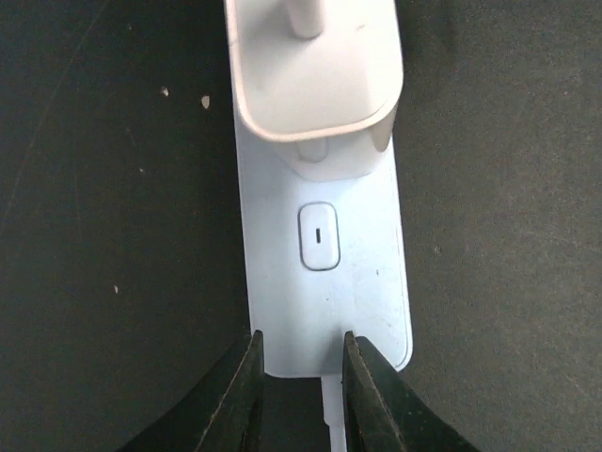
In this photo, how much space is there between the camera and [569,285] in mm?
111

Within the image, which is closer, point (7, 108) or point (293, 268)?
point (293, 268)

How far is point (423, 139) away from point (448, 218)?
0.027m

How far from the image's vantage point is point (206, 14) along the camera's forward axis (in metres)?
0.137

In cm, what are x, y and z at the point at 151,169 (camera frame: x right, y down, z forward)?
(-5.7, -2.3, 13.9)

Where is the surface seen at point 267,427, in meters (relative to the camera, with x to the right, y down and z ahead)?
(-0.006, 0.034, 0.063)

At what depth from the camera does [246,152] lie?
0.345 ft

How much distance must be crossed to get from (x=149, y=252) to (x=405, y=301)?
0.312ft

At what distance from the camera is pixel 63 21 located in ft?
0.488

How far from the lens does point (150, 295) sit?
5.41 inches

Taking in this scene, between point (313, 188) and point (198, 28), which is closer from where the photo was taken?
point (313, 188)

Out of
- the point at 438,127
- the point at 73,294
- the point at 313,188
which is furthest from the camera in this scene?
the point at 73,294

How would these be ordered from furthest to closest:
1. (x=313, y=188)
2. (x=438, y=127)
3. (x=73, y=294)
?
(x=73, y=294)
(x=438, y=127)
(x=313, y=188)

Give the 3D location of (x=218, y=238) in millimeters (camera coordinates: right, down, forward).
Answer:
(-30, 4, 133)

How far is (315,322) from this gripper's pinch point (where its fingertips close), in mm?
9

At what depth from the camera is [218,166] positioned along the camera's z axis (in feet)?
0.440

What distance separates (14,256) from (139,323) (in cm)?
6.3

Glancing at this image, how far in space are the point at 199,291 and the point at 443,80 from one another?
111 millimetres

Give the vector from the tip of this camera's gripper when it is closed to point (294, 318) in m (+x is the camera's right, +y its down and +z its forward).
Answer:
(-0.002, -0.009, 0.002)

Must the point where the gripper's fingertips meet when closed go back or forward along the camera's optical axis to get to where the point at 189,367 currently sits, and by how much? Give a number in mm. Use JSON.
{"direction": "forward", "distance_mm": 38}

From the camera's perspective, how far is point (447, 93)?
120 millimetres

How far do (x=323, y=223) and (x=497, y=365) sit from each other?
0.073 meters

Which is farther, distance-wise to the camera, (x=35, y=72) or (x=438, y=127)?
(x=35, y=72)

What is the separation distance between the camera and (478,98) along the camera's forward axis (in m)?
0.118

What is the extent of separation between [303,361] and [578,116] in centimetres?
11.0

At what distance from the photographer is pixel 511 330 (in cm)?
11.4

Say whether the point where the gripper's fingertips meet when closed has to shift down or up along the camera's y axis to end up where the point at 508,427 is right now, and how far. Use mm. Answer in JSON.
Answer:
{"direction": "down", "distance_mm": 29}
